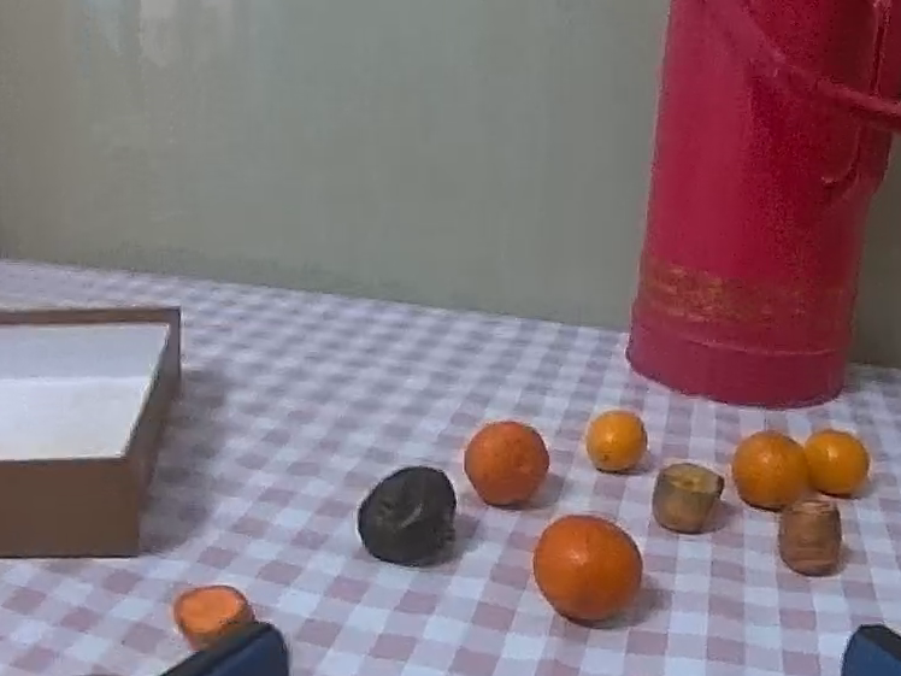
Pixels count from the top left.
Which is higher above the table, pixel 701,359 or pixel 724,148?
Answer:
Pixel 724,148
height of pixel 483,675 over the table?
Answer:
Roughly 0.0cm
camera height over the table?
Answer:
Roughly 20.3cm
